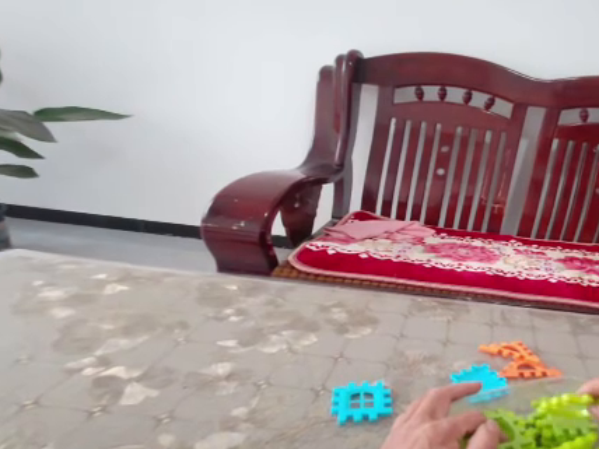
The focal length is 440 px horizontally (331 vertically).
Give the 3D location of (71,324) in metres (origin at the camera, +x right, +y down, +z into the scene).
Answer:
(-0.235, 0.152, 0.617)

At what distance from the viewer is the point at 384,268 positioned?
95.6cm

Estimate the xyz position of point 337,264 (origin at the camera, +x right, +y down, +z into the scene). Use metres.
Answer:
(0.081, 0.114, 0.992)

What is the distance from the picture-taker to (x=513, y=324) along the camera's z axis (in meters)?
0.531

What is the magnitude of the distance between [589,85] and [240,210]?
1057mm

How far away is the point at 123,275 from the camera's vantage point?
738mm

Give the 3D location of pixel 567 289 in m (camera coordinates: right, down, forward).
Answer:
(0.544, 0.182, 0.806)

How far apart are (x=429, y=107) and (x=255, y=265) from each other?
772mm

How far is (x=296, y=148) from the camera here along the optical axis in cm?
237.1

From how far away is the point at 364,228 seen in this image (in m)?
1.234

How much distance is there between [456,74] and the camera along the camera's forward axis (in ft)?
4.008

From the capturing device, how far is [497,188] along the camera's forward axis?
1.251 m

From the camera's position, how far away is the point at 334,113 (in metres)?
1.336

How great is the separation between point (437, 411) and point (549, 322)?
0.984ft

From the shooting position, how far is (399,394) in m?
0.428

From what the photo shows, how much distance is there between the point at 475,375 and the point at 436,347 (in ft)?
0.225

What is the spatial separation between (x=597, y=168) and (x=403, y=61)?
0.702 meters
